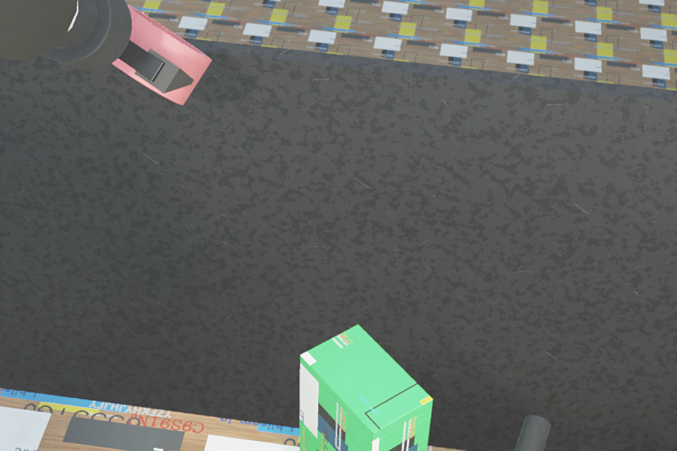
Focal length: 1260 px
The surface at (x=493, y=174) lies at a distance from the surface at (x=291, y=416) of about 1.6 ft.
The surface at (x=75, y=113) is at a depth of 4.4 ft.
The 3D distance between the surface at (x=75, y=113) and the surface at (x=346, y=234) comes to 1.1 ft.
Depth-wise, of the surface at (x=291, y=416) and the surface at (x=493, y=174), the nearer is the surface at (x=493, y=174).
